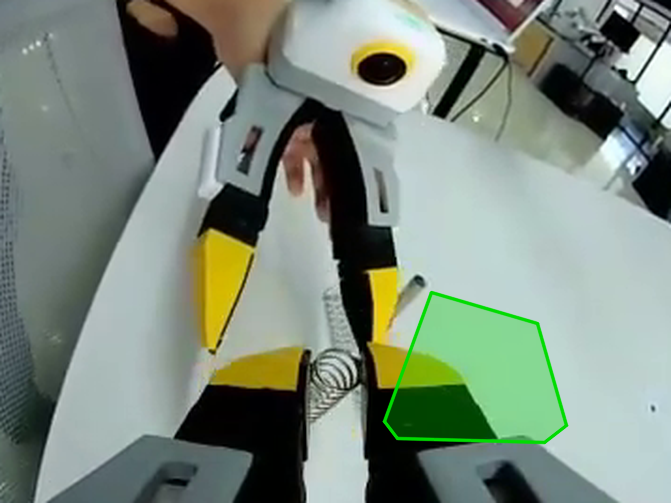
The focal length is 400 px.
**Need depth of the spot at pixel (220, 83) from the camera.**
43.6 centimetres.

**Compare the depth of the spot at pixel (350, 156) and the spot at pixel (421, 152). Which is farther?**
The spot at pixel (421, 152).

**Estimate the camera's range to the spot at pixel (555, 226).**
53.2 centimetres.

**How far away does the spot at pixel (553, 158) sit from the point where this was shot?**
288.3 centimetres.

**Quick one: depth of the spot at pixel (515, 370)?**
32.9 centimetres.

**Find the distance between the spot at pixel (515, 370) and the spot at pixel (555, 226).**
29.7 centimetres.

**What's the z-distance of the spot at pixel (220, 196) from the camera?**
16.2 centimetres.

